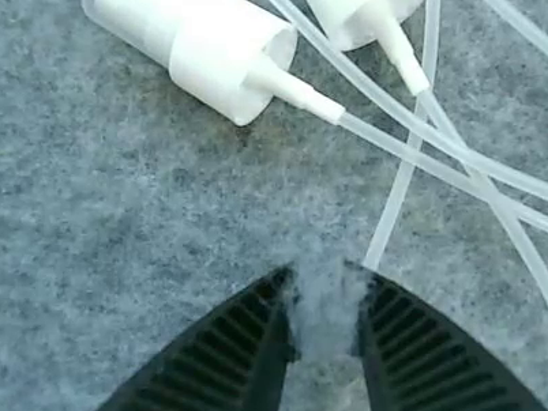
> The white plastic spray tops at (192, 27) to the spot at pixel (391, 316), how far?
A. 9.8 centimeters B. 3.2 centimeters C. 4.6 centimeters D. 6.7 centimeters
D.
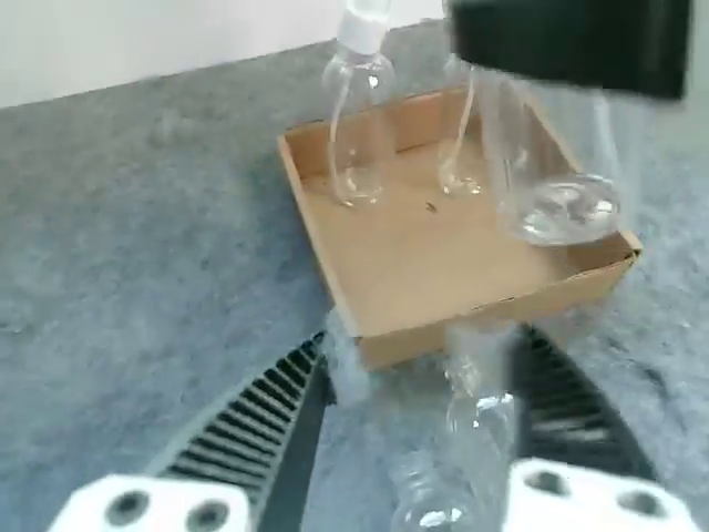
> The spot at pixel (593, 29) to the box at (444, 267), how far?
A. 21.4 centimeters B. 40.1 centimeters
A.
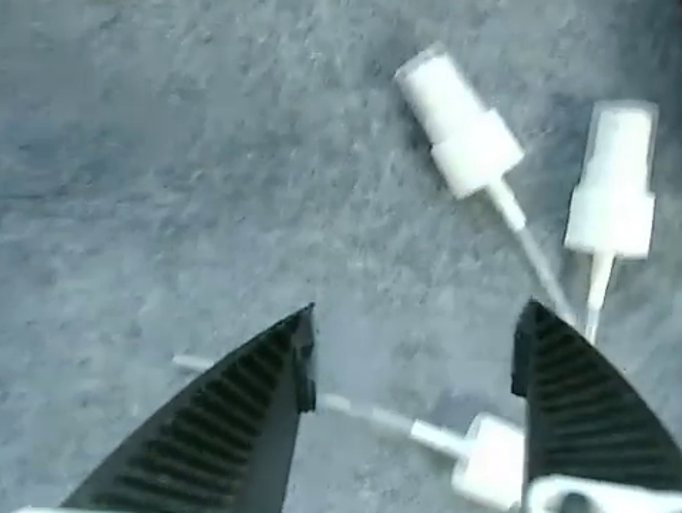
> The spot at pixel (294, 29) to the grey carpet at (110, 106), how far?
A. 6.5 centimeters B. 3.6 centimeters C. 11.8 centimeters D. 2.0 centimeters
A.
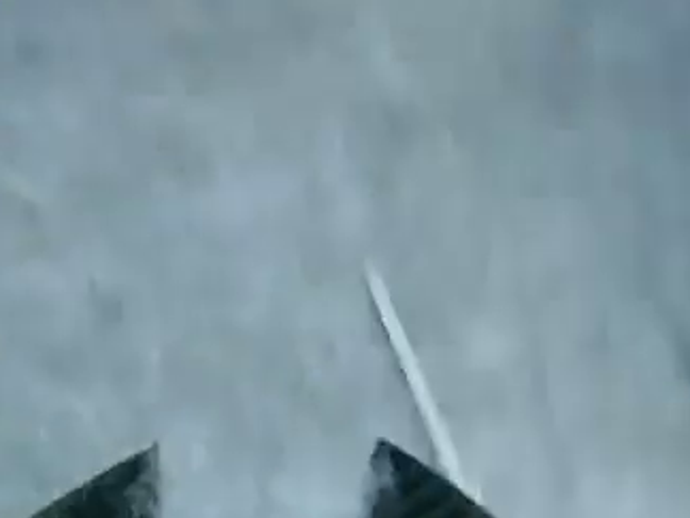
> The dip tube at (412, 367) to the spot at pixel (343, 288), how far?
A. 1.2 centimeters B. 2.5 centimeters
B.
